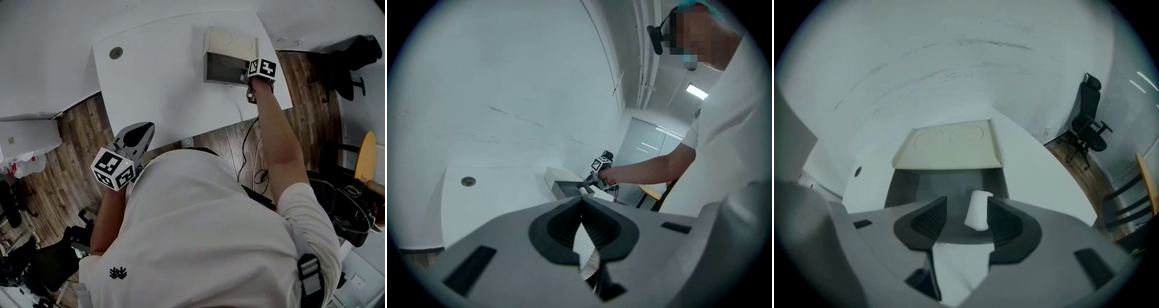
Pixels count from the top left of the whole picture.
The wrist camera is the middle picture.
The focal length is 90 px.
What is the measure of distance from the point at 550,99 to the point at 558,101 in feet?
0.235

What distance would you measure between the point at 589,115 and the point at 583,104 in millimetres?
191

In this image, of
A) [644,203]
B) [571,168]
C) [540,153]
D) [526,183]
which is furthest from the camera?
[644,203]

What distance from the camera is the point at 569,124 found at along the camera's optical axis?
785mm

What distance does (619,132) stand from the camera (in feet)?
8.227

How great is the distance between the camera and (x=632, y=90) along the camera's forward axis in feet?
7.032

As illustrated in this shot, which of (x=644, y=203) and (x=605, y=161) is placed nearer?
(x=605, y=161)

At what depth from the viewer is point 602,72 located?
2.746 feet

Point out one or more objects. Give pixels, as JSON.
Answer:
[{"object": "box", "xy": [564, 188]}]

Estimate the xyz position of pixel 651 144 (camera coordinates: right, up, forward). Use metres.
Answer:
(1.980, 0.255, 2.112)

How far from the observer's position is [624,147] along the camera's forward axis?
248.2 cm

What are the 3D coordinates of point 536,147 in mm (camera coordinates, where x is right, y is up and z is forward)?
(-300, 38, 582)

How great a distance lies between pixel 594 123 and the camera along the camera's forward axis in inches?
46.69

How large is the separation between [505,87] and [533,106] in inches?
7.38

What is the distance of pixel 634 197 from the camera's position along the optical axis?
7.279ft

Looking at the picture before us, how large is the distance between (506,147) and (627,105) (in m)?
2.997

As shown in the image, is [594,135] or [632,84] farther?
[632,84]

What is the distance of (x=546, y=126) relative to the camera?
587 millimetres
